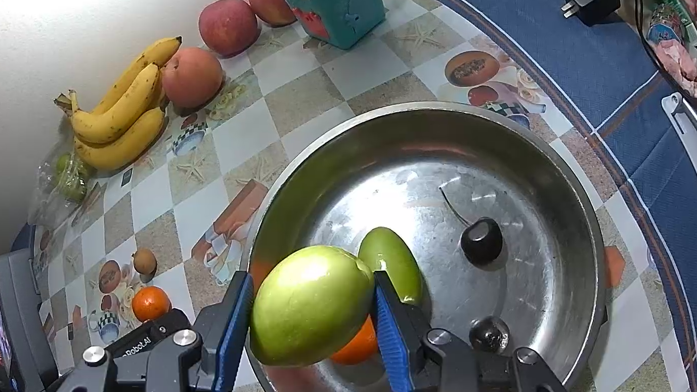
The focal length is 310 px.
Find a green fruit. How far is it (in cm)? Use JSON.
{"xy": [313, 302], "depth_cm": 9.2}
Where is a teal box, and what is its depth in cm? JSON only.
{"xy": [344, 10], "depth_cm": 24.3}
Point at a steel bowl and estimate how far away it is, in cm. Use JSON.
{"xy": [378, 170], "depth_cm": 22.3}
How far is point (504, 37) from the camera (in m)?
0.220
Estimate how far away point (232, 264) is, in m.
0.249
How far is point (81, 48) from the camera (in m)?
0.336
